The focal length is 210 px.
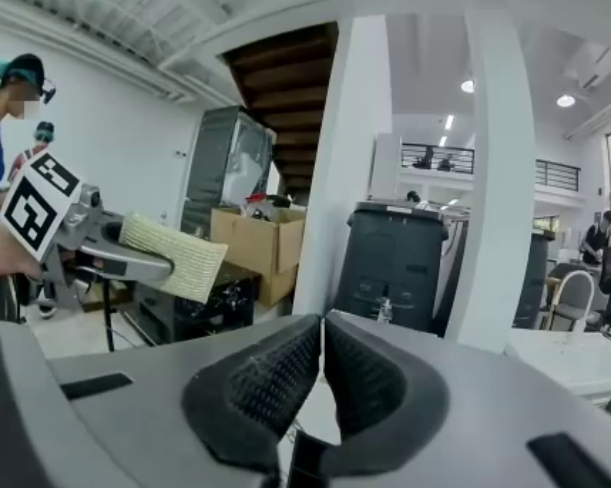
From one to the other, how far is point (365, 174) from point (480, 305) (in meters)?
1.653

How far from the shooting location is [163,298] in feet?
2.591

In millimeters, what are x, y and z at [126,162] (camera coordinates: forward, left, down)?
(2558, 2685, -1082)

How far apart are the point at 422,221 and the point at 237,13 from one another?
230.0 centimetres

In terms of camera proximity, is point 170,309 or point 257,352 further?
point 170,309

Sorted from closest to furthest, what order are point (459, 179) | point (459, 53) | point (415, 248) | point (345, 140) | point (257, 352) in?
point (257, 352), point (415, 248), point (345, 140), point (459, 53), point (459, 179)

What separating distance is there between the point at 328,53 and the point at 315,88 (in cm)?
46.1

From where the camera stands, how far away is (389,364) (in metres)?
0.068

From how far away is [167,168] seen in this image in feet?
10.301

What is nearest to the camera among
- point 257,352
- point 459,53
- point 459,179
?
point 257,352

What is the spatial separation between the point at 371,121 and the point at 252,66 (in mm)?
1511

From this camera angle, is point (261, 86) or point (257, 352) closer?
point (257, 352)

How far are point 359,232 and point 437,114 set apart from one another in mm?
5247

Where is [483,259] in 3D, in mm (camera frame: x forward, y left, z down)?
(709, -701, 88)

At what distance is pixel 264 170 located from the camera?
2076 mm

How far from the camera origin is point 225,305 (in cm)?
101.0

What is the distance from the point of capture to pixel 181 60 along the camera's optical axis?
188.9 cm

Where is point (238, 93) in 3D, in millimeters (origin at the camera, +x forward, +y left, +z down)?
(2254, 883, -1858)

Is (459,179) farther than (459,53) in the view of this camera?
Yes

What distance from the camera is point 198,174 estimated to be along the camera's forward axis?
73.01 inches

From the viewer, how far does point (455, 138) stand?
4.709 m

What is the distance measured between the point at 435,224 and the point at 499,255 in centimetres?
44.9

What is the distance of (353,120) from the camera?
1435 millimetres
